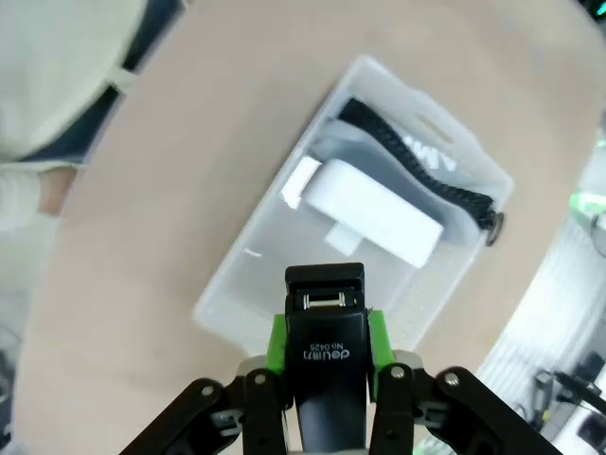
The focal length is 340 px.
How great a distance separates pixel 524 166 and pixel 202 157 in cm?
42.0

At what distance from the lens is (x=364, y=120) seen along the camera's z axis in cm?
27.3

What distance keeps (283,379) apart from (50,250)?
388 millimetres

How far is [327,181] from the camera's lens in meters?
0.309

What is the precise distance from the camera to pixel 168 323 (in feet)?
1.226

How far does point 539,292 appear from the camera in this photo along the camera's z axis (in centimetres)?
59.9

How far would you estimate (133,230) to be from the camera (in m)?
0.355

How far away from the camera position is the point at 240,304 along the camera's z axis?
37.5 centimetres

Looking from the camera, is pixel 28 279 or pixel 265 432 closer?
pixel 265 432

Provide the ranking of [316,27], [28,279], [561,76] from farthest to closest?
[28,279] → [561,76] → [316,27]

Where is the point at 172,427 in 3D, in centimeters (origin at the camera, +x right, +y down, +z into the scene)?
(-3.7, 5.5, 8.1)

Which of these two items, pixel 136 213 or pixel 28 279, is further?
pixel 28 279

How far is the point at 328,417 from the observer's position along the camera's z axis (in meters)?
0.116

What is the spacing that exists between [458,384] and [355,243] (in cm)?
29.9

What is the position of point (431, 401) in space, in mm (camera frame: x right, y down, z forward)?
(39, 51, 90)

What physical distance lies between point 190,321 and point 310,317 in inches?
12.01

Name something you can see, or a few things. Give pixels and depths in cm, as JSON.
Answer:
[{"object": "small black stapler", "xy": [326, 322], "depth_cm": 11.3}]

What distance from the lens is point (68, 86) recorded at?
28.7 centimetres
